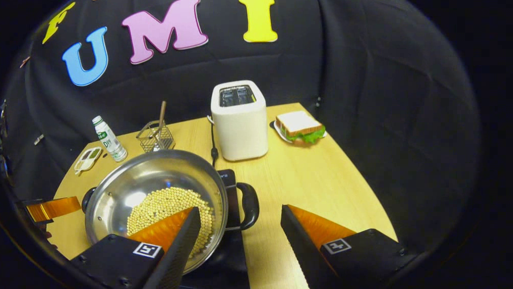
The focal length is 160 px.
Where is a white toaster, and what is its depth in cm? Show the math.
Position in the image: (239, 120)
Endpoints: (214, 124), (267, 117)
Size in the image = √((267 - 214)² + (124 - 117)²) = 53 px
Physical size ≈ 12.0 cm
Distance = focal length · physical size / size in the image = 160 · 12.0 / 53 = 36.2 cm
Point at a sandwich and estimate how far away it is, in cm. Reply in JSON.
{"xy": [299, 127], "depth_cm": 42.6}
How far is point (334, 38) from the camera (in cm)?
60.4
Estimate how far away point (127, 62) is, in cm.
54.7
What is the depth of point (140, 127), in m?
0.774
